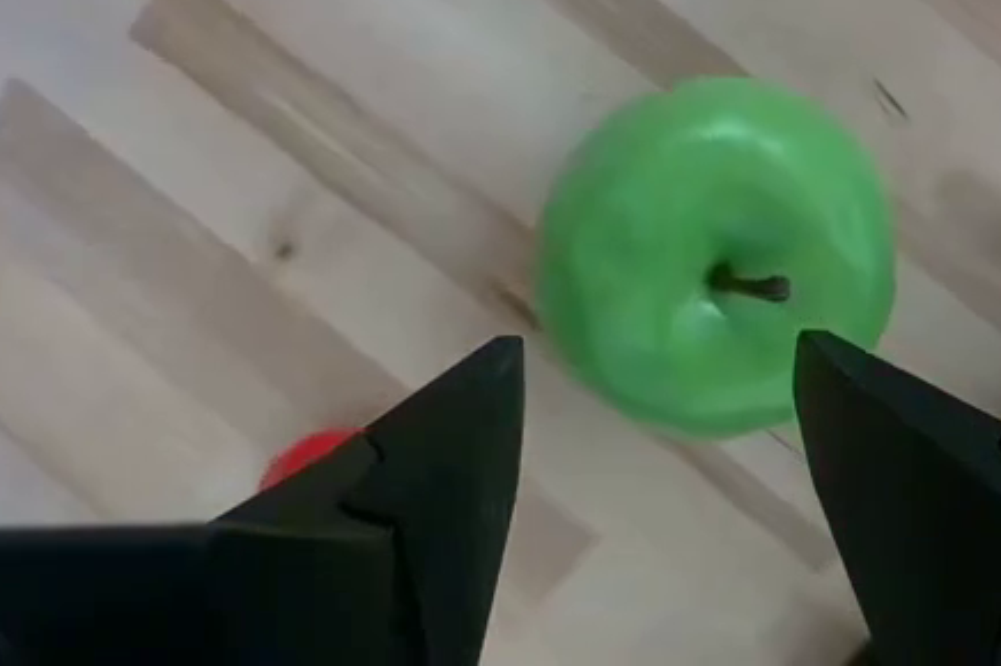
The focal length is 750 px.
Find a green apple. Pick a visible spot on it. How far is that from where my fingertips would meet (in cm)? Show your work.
Where the fingertips would meet: pixel (678, 374), depth ≈ 10.9 cm
Green apple: pixel (717, 251), depth ≈ 14.1 cm
Ahead = object depth − fingertip depth = 14.1 − 10.9 = 3.2 cm
Right of the fingertips ≈ 1.1 cm
Down from the fingertips ≈ -1.8 cm
Distance = √(ahead² + right² + down²) = √(3.2² + 1.1² + (-1.8)²) = 3.8 cm
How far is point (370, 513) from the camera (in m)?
0.060
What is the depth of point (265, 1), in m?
0.210
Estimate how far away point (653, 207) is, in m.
0.142
